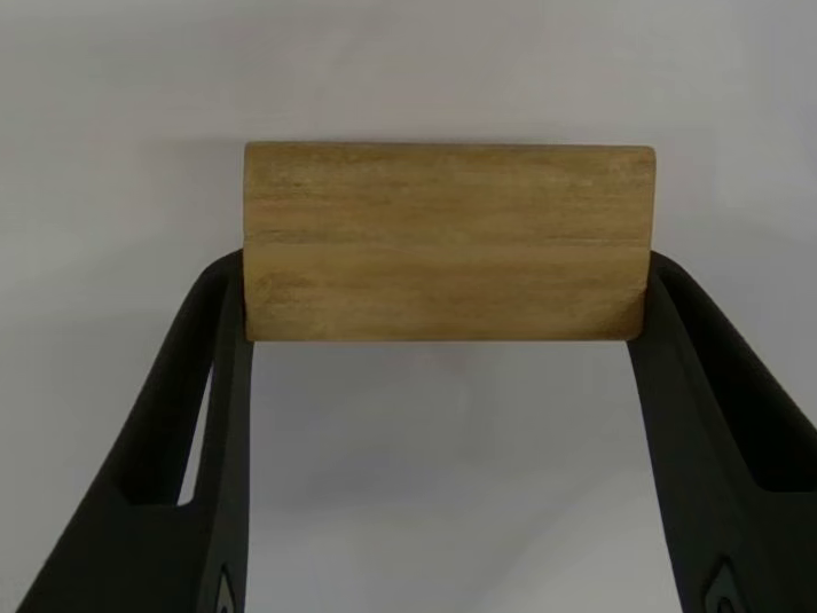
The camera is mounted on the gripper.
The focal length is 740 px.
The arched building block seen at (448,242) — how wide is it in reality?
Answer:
The arched building block seen at (448,242) is approximately 3.0cm in width.
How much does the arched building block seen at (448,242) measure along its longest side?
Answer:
Measured along its longest side, the arched building block seen at (448,242) is about 6.2cm.
